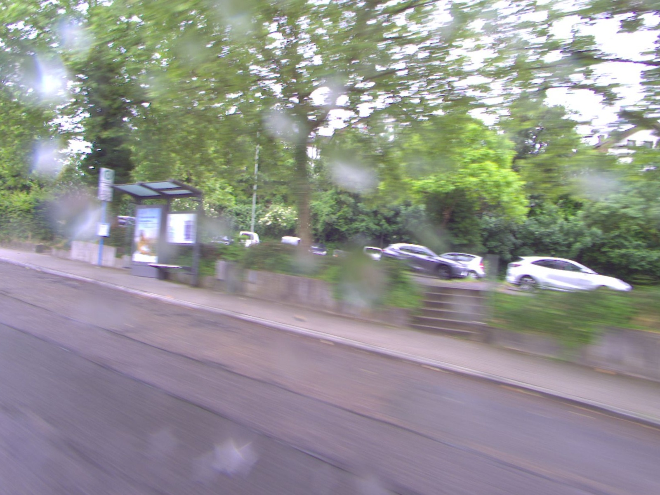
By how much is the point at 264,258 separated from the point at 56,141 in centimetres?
1319

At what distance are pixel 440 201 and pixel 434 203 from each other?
2.65ft

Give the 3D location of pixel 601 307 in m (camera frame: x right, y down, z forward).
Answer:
(4.99, 1.07, 7.55)

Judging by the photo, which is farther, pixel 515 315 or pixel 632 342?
pixel 515 315

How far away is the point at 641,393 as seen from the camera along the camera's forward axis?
6078 millimetres

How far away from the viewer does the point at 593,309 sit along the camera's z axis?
24.9ft

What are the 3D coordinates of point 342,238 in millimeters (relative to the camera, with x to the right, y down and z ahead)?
(1236, -859, 40253)

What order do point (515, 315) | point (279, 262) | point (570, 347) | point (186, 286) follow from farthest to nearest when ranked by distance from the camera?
point (186, 286) > point (279, 262) > point (515, 315) > point (570, 347)

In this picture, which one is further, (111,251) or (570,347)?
(111,251)

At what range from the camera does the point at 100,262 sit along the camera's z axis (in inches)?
579

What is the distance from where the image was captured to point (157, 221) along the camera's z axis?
13.2 m

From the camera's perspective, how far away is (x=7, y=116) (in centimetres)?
1435

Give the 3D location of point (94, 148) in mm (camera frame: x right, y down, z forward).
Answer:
(-9279, -3727, 15944)

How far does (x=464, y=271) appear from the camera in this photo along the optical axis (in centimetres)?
1948

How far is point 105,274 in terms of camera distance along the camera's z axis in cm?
1339

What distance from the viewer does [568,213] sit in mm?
42326

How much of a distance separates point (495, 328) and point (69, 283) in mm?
11083

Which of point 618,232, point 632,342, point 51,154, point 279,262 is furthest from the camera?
point 618,232

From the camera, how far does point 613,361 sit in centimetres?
713

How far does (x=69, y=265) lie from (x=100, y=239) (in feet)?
5.73

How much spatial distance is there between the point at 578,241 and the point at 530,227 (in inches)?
169

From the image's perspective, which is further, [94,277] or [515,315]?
[94,277]

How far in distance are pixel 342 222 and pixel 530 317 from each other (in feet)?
102
